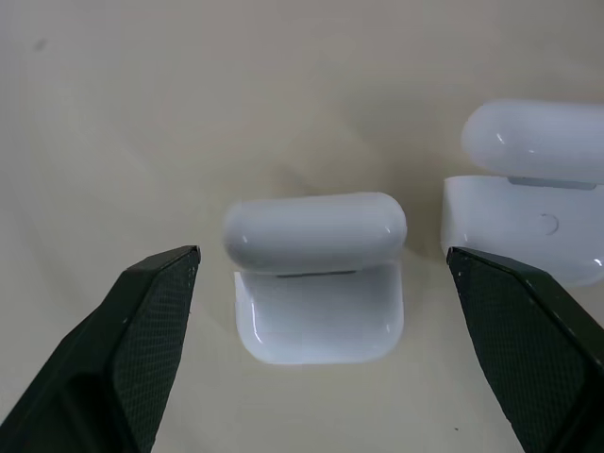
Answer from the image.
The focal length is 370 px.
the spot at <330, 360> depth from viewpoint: 9.6 centimeters.
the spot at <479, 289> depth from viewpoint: 8.4 centimeters.
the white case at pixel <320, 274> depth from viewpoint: 9.6 centimeters.
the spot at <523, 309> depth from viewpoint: 6.9 centimeters.
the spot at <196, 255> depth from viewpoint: 9.9 centimeters.
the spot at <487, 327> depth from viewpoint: 8.1 centimeters.
